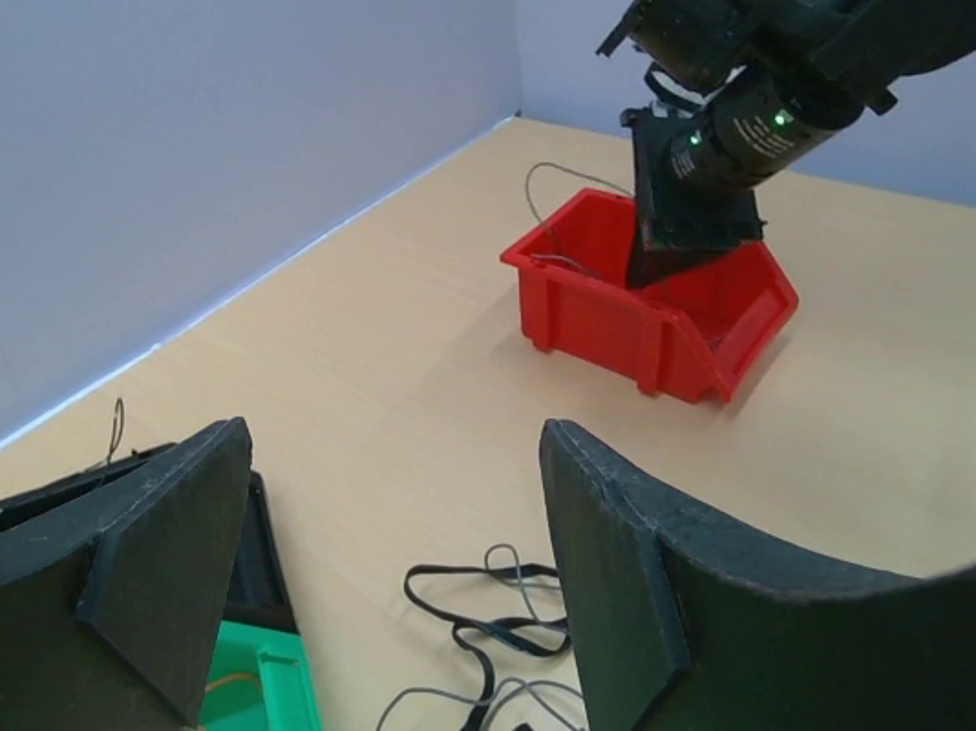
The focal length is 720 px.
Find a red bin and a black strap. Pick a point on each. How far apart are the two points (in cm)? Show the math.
Red bin: at (691, 333), depth ≈ 45.0 cm
Black strap: at (503, 627), depth ≈ 38.2 cm
Gap across the image ≈ 20.4 cm
Depth gap = 45.0 − 38.2 = 6.8 cm
Straight-line distance = √(gap across the image² + depth gap²) = √(20.4² + 6.8²) = 21.5 cm
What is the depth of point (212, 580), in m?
0.124
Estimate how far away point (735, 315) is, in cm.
54.0
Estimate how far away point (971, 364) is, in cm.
48.4
